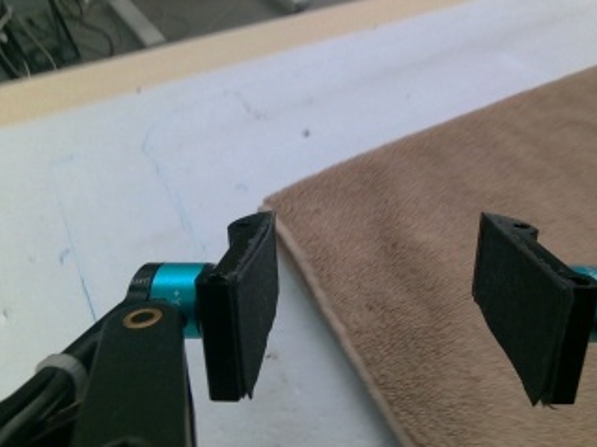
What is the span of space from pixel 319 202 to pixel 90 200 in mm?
125

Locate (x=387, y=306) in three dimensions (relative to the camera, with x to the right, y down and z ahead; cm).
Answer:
(4.2, 3.9, 18.7)

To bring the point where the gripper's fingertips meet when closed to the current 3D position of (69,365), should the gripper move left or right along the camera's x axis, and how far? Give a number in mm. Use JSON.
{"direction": "left", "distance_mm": 58}

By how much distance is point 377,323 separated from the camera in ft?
0.595

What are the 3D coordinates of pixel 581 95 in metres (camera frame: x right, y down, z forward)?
(0.198, -0.090, 0.263)

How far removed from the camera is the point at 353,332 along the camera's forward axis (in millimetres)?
178

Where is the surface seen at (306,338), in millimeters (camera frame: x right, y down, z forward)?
(4, 51, 181)

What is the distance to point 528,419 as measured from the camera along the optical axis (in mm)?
156

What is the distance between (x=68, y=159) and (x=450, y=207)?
22.2 cm

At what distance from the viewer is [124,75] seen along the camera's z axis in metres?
0.305

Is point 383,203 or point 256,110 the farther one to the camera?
point 256,110

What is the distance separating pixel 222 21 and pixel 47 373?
1613mm

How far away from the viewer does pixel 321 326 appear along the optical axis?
0.604 feet

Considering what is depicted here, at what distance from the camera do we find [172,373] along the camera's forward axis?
2.29 inches

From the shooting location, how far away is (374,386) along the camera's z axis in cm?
16.3

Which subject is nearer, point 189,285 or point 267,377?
point 189,285

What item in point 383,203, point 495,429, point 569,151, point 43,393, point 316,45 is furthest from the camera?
point 316,45

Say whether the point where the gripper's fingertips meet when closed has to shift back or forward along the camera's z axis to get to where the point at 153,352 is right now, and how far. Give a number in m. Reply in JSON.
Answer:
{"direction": "back", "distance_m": 0.050}

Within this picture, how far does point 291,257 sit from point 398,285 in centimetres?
5.3

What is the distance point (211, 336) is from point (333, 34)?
32.1 centimetres

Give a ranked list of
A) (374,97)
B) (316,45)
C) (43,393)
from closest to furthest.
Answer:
1. (43,393)
2. (374,97)
3. (316,45)

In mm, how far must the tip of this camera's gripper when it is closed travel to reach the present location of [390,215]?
104

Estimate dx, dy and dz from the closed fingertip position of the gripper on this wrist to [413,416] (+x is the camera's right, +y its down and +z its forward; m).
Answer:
(0.025, 0.070, 0.045)

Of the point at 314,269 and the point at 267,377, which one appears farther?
the point at 314,269

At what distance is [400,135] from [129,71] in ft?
0.665

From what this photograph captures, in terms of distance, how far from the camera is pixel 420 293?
0.190 metres

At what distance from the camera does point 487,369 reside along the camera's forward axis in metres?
0.169
